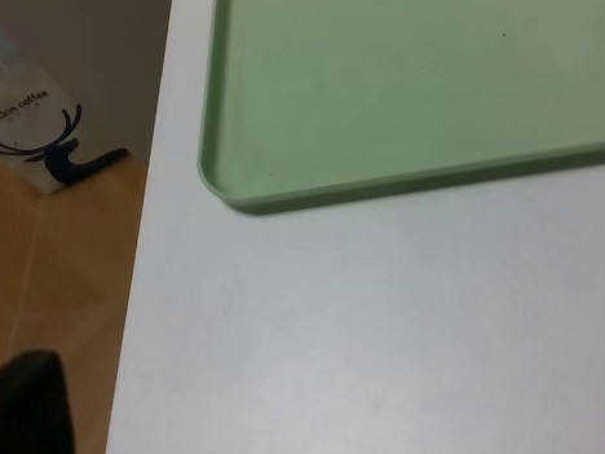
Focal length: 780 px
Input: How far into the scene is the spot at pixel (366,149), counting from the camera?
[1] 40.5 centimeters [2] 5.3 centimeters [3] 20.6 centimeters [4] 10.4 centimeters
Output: 1
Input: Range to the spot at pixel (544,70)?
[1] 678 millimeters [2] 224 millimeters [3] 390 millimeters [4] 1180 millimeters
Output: 3
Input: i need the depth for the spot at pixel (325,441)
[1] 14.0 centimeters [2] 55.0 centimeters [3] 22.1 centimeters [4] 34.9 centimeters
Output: 4
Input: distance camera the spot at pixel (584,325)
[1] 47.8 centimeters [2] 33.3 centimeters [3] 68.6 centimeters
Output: 2
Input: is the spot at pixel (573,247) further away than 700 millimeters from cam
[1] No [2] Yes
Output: 1
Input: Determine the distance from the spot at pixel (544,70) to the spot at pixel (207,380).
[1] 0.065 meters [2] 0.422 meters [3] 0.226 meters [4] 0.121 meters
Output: 3
